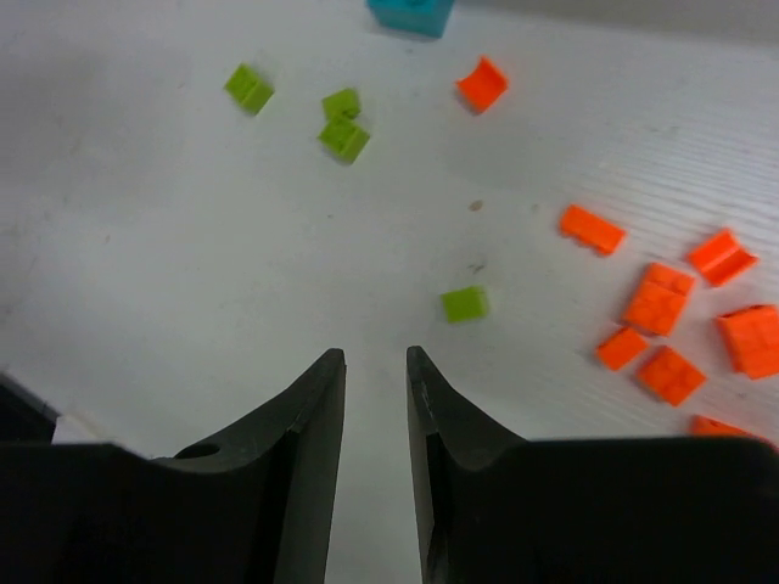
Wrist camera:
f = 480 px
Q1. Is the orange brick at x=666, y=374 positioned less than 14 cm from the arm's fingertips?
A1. yes

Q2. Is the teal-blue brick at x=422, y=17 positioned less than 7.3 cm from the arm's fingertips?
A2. no

